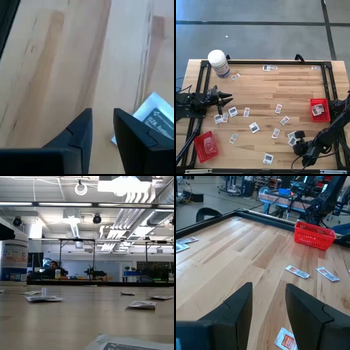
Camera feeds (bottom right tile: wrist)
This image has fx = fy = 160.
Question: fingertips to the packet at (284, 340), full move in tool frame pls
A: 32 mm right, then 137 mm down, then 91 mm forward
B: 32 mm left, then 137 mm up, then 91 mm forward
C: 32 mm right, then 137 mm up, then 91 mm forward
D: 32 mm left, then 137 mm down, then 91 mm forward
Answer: A

